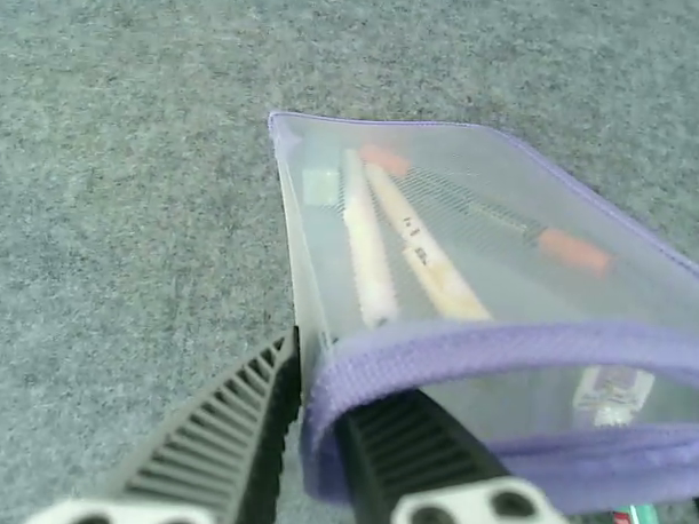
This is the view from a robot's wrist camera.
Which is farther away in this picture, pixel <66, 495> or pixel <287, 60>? pixel <287, 60>
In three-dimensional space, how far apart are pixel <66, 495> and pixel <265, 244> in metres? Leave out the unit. 0.150
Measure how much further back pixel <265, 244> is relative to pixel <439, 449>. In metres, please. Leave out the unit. 0.182
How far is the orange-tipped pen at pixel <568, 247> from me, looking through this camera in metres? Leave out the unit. 0.240
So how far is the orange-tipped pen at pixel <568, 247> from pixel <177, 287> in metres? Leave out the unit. 0.191
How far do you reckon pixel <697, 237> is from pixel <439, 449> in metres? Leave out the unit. 0.269
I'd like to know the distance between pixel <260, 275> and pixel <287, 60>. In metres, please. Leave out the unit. 0.127
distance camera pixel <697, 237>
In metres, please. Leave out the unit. 0.288
